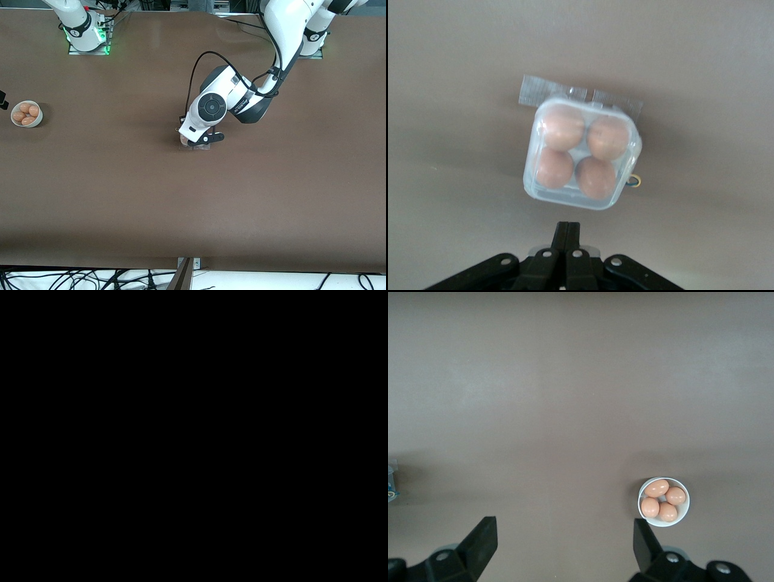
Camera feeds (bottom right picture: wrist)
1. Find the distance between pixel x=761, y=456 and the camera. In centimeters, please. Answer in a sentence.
From where the picture was taken, pixel x=761, y=456 is about 56 cm away.
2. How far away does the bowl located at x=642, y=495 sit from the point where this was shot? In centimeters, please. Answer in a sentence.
The z-distance from the camera to the bowl located at x=642, y=495 is 58 cm.
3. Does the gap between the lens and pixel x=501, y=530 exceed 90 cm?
No.
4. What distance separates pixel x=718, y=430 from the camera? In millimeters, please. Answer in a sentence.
From the viewpoint of this photo, pixel x=718, y=430 is 559 mm away.
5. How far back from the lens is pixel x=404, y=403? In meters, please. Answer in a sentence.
Measured from the camera, pixel x=404, y=403 is 0.56 m away.
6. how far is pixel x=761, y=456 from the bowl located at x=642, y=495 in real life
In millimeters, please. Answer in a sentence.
The segment joining the bowl located at x=642, y=495 and pixel x=761, y=456 has a length of 305 mm.
